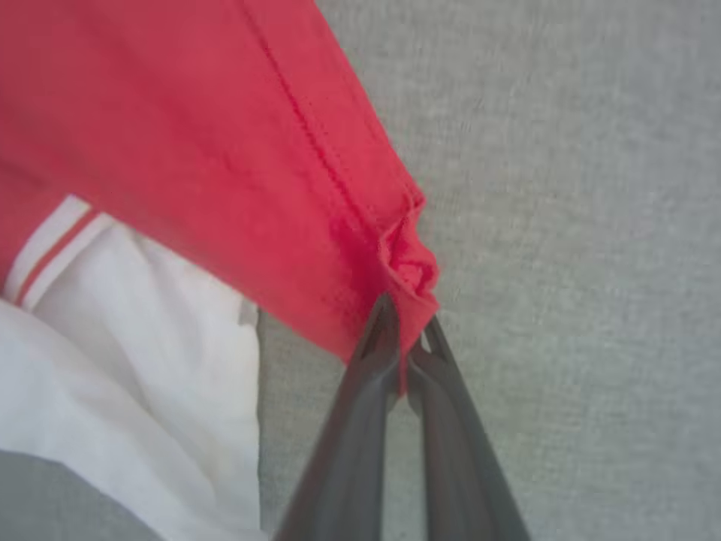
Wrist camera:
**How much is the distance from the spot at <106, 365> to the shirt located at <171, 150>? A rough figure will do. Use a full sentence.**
The estimated distance from the shirt located at <171, 150> to the spot at <106, 365> is 3 inches.

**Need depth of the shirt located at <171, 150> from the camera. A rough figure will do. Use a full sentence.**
The shirt located at <171, 150> lies at roughly 4 inches from the camera.

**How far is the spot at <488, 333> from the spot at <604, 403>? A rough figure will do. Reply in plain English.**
Straight-line distance, the spot at <488, 333> to the spot at <604, 403>: 2 inches.

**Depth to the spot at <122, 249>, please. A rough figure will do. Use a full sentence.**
The distance from the camera to the spot at <122, 249> is 4 inches.

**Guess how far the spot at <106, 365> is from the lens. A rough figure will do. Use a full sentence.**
In this image, the depth of the spot at <106, 365> is roughly 5 inches.

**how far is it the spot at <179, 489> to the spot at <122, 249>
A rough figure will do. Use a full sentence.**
The direct distance between the spot at <179, 489> and the spot at <122, 249> works out to 3 inches.

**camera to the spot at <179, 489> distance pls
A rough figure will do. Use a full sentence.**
The spot at <179, 489> has a depth from the camera of 5 inches.

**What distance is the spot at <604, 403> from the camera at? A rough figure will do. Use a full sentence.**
The camera sees the spot at <604, 403> at a depth of 5 inches.

